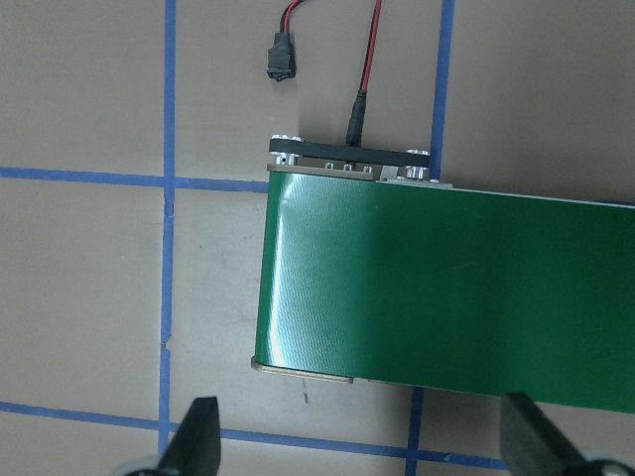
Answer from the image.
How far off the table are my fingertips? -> 258 millimeters
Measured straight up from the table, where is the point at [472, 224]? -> 68 millimeters
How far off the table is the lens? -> 411 millimeters
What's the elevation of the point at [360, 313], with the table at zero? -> 72 millimeters
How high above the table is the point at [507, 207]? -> 68 millimeters
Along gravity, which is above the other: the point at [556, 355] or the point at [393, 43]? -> The point at [556, 355]
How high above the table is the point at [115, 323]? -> 0 millimeters
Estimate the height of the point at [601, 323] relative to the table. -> 70 millimeters
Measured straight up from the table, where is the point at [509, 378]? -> 72 millimeters
